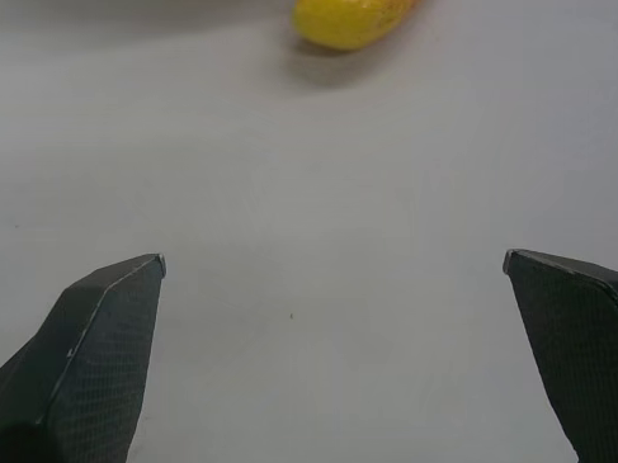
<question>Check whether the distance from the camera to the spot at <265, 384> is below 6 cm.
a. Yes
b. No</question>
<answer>b</answer>
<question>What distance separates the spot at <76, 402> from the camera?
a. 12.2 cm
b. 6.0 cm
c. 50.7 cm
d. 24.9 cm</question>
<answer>b</answer>
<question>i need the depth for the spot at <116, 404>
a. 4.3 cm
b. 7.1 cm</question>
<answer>b</answer>
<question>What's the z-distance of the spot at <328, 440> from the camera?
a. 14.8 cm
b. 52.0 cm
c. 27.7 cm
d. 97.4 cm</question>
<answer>a</answer>
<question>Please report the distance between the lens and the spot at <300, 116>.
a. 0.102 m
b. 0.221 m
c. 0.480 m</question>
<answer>b</answer>
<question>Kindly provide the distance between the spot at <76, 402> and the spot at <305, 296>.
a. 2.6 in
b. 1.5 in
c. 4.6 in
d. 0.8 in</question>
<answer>c</answer>
